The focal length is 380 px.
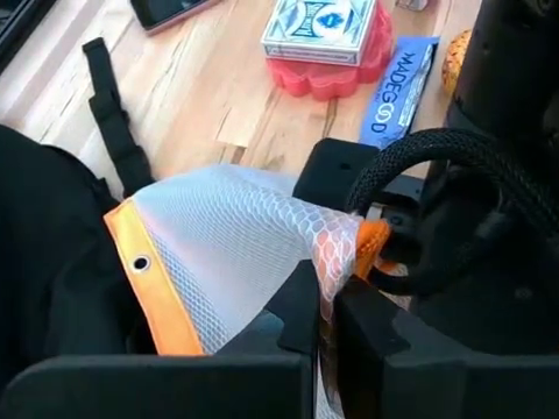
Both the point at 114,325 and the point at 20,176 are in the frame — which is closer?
the point at 114,325

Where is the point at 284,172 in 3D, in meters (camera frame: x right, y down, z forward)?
(0.005, -0.032, 0.331)

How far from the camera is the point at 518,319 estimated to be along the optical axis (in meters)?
0.130

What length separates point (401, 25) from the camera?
371 mm

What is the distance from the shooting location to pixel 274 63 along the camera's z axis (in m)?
0.353

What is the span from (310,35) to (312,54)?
0.017m

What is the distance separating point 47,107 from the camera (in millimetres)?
435

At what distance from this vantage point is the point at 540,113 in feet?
0.380

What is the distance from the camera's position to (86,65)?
450 millimetres

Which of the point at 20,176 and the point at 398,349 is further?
the point at 20,176

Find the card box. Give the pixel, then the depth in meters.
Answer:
[323, 27], 0.333 meters

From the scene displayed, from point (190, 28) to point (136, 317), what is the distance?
334mm

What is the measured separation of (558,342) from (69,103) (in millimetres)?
481

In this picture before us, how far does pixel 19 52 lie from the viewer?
489 mm

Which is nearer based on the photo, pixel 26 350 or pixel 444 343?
pixel 444 343

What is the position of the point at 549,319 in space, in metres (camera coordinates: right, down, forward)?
(0.094, 0.038, 0.127)

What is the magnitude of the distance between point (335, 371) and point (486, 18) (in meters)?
0.115

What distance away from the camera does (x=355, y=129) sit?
33.4cm
